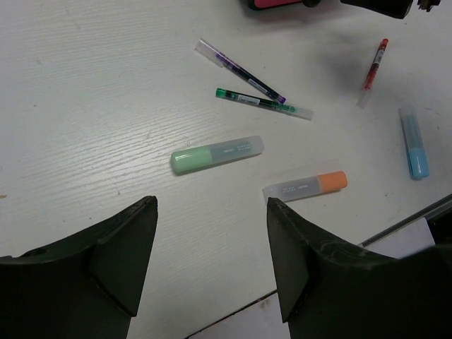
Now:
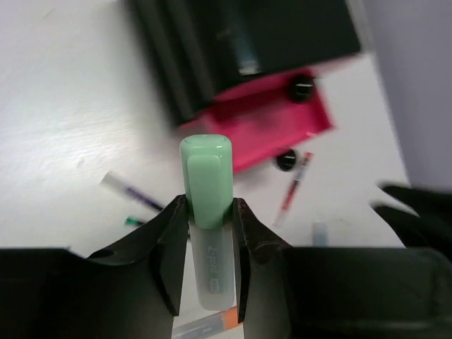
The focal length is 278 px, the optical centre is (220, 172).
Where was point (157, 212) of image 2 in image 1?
[245, 77]
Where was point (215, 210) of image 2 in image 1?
out of view
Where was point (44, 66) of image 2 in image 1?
out of view
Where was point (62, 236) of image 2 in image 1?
[166, 90]
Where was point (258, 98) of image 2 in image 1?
out of view
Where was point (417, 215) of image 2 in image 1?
out of view
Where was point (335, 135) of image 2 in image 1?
[412, 24]
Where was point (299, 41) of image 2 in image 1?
out of view
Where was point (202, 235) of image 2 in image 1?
moved
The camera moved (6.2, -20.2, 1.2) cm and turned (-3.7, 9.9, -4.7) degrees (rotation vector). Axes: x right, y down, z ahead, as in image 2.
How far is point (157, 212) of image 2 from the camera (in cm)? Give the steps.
In image 1: (245, 77)
Lens distortion: small
Corrected for the turn = (245, 77) rotated by (3.7, -9.9, 4.7) degrees = (206, 57)
Disparity in y = 57 - 212 = -155 px
Pixels from centre = 57 - 172 = -115 px
Depth = (focal length * move down - pixels from centre * move ahead) / disparity = (278 * (-20.2) - (-115) * 1.2) / (-155) = (-5615.6 - (-138)) / (-155) = -5477.6 / (-155) = 35.3 cm
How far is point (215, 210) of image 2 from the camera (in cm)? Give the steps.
In image 1: out of view, so can't triangulate
Estimated depth ≈ 13.8 cm
